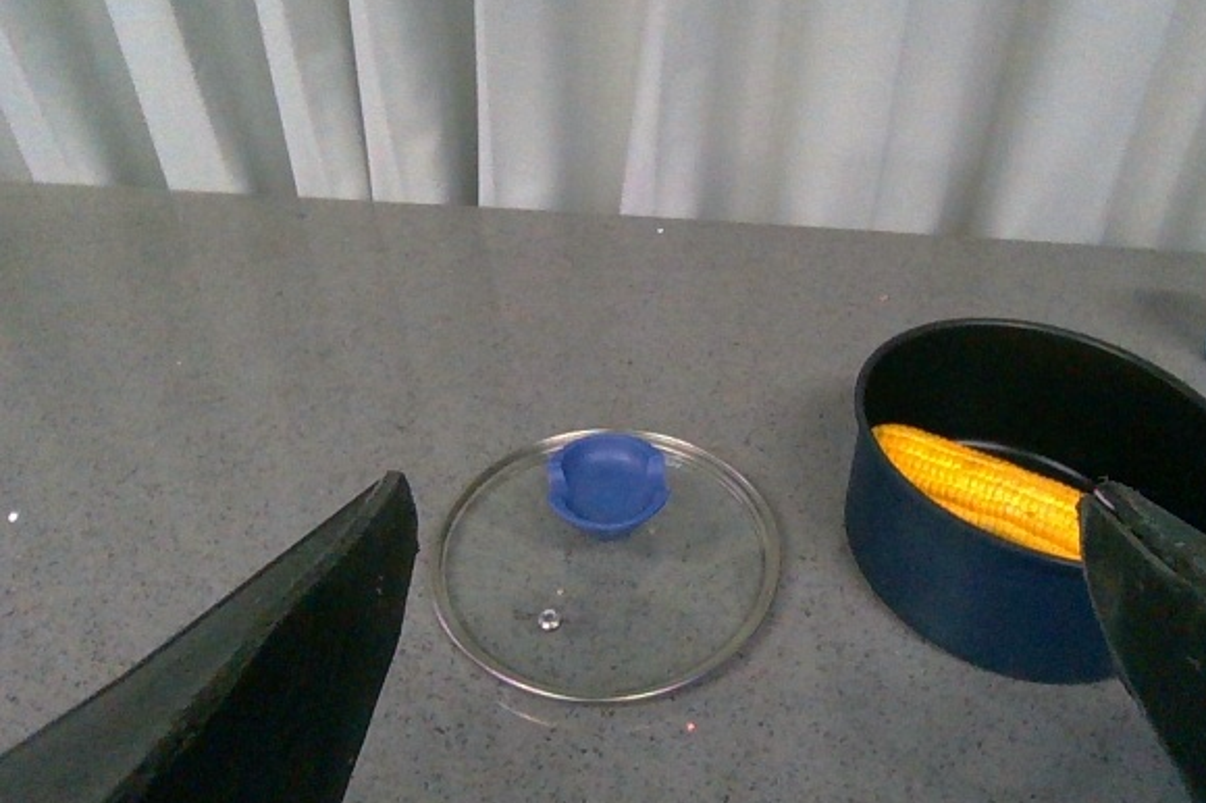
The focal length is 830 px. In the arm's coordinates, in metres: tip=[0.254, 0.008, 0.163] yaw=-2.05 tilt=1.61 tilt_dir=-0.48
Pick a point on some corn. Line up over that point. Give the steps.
Corn: pixel (994, 496)
Spot straight below the gripper: below the image
Offset right in the image ≈ 0.146 m
Offset up in the image ≈ 0.216 m
Image right, in the arm's axes = (cos(yaw), sin(yaw)) = (cos(-2.05), sin(-2.05)) = (-0.461, -0.887)
Image up, in the arm's axes = (-sin(yaw), cos(yaw)) = (0.887, -0.461)
Move = offset right * image right + offset up * image up = 0.146 * (-0.461, -0.887) + 0.216 * (0.887, -0.461) = (0.124, -0.229) m
Goal = tip + move = (0.254, 0.008) + (0.124, -0.229) = (0.378, -0.221) m
Length of the move = sqrt(0.124^2 + (-0.229)^2) = 0.260 m
Lined up already (within 0.02 m)? 0.260 >= 0.02, so no
